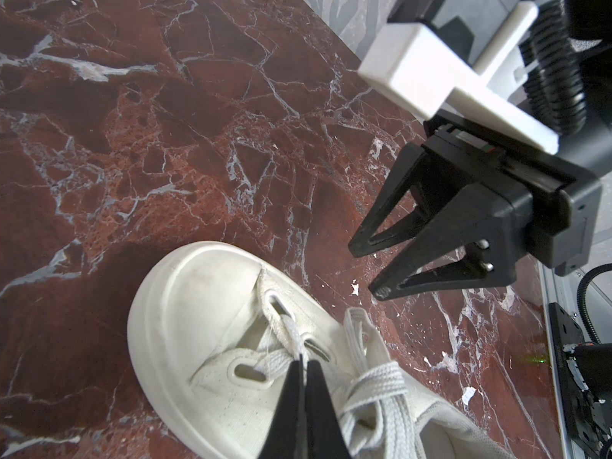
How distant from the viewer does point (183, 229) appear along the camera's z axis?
0.650 ft

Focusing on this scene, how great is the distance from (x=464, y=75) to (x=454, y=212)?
0.059 meters

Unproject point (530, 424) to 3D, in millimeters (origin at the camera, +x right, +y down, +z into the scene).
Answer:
(255, 207, 293)

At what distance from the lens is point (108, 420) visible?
0.136 metres

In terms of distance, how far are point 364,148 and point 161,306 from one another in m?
0.326

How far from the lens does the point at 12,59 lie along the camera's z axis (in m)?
0.190

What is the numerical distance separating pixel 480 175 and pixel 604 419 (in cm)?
45.6

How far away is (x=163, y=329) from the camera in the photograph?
12.6cm

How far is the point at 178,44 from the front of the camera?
28.0cm

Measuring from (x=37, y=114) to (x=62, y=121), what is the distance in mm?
13

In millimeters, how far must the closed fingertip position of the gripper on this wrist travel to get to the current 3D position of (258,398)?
52

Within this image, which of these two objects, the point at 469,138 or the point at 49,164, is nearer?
the point at 469,138

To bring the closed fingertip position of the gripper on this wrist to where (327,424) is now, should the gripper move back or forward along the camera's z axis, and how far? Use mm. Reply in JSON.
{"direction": "back", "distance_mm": 30}

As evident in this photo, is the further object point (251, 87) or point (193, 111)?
point (251, 87)

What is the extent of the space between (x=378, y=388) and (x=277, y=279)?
8.0 cm

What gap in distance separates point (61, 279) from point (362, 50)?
2.066ft

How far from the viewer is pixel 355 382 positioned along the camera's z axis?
4.79 inches

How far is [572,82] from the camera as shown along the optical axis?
103 mm

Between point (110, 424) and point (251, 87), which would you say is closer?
point (110, 424)

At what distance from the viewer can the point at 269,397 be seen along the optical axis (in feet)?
0.434

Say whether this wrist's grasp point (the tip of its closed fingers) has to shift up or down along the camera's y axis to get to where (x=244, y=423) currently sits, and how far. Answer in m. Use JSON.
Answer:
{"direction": "down", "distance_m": 0.039}

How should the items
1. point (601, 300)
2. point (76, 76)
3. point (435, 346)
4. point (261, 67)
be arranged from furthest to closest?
1. point (601, 300)
2. point (261, 67)
3. point (435, 346)
4. point (76, 76)

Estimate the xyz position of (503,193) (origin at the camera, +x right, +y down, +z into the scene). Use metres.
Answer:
(0.089, -0.015, 0.116)

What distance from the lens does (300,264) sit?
0.773ft

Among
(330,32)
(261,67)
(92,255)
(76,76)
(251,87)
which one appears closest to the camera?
(92,255)

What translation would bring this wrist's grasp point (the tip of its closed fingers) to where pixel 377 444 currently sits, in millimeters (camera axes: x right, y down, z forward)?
(32, 36, 17)

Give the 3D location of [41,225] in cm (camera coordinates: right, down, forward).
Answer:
(-16.2, -0.2, 15.7)
